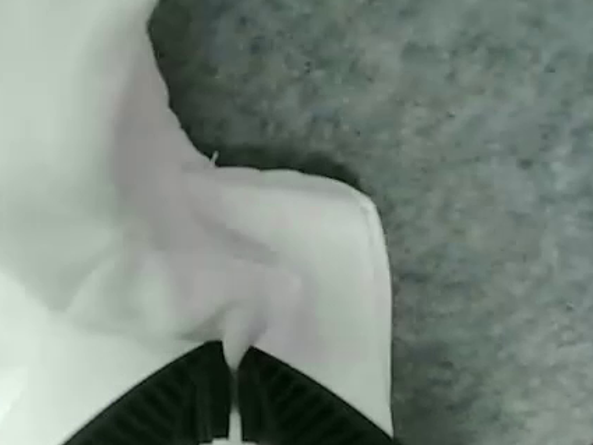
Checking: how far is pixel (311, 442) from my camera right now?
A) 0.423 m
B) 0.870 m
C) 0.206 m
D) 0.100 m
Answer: D
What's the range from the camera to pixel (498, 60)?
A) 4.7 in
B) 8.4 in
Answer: A
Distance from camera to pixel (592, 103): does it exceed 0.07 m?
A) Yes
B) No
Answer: A
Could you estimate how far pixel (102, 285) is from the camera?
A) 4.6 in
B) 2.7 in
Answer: A
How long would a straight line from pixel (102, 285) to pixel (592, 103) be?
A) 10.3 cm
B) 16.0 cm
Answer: A
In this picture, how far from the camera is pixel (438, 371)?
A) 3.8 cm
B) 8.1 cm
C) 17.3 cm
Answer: C
